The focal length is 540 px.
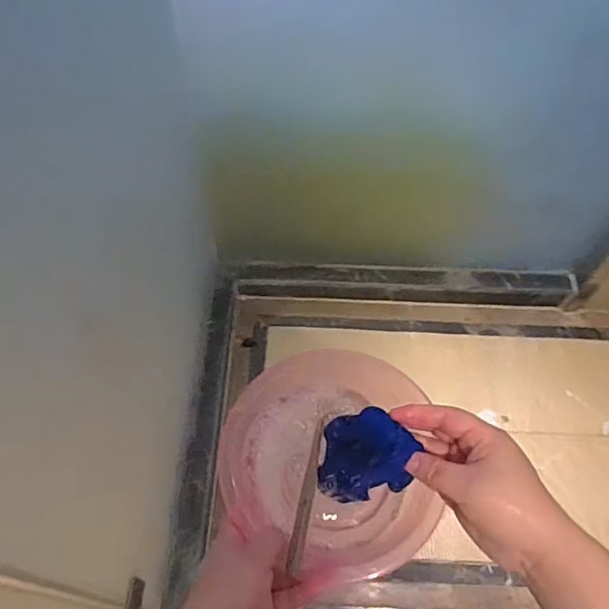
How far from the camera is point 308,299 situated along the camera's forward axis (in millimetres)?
1840

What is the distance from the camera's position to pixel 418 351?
1696 millimetres

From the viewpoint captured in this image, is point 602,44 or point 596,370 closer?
point 602,44

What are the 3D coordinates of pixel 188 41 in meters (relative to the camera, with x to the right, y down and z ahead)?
(-0.304, -0.689, 1.434)

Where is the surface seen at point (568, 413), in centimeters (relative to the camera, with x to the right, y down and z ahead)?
(83.2, 34.6, 170.1)

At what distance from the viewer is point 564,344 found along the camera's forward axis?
1.86m

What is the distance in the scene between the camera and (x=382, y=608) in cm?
134.8

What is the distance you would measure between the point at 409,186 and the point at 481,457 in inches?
56.68

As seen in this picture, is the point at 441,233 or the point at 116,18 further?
the point at 441,233

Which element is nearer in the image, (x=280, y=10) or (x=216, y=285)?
(x=280, y=10)

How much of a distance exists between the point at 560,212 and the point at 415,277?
0.47m

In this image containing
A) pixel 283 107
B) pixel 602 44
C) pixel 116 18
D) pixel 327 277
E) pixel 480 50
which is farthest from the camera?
pixel 327 277

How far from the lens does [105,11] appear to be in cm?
86.2

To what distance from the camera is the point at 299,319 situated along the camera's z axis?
5.902 feet

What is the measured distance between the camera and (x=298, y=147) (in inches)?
67.59

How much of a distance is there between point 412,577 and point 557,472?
55.0 centimetres

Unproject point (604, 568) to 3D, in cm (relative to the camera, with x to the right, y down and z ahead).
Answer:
(20.3, 17.9, 36.0)

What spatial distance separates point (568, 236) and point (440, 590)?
1.11 meters

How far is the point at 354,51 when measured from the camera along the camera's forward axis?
5.221 feet

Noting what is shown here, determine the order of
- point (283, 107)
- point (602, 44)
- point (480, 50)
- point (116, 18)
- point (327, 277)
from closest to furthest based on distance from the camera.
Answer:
point (116, 18) < point (602, 44) < point (480, 50) < point (283, 107) < point (327, 277)

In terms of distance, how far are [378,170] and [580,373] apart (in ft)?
3.04

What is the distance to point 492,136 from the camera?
5.264 ft

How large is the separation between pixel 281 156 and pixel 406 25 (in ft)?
1.66
